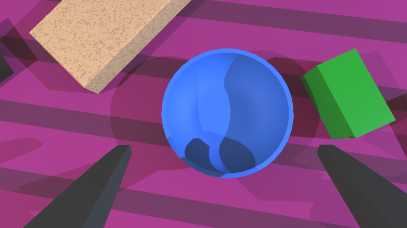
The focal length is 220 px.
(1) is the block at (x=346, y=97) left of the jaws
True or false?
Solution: False.
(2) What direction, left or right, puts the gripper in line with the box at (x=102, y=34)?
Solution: left
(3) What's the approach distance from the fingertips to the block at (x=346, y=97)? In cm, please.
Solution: 3.3
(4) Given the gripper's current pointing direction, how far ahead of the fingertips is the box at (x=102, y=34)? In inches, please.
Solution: 2.7
